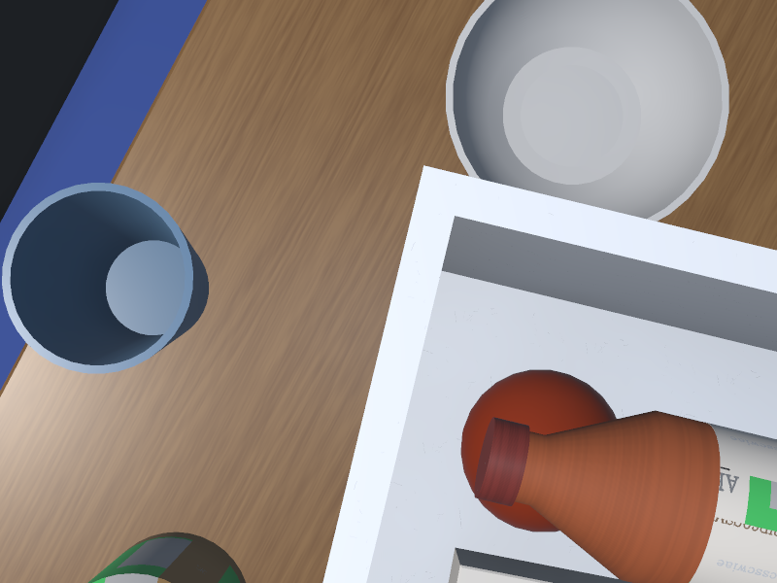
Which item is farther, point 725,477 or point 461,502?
point 461,502

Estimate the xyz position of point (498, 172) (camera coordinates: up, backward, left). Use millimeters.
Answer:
(52, -471, -48)

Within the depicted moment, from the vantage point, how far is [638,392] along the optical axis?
1.577ft

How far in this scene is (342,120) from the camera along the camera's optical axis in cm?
48.8

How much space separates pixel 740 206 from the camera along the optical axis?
0.49 m

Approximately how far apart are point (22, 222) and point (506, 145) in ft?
0.69

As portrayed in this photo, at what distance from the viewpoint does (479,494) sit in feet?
1.26

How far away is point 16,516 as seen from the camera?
482mm

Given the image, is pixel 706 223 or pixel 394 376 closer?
pixel 394 376

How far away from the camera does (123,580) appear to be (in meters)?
0.39

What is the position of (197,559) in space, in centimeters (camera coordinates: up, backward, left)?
(-10.9, -43.9, 7.8)

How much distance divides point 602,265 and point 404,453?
0.671ft

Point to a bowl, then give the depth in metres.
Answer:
(590, 100), 0.484 metres

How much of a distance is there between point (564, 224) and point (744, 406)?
0.829 feet

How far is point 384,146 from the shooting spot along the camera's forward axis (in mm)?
488

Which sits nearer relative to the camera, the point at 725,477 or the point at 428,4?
the point at 725,477

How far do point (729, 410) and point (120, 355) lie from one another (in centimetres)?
26.5

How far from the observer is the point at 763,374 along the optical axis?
48.1 centimetres
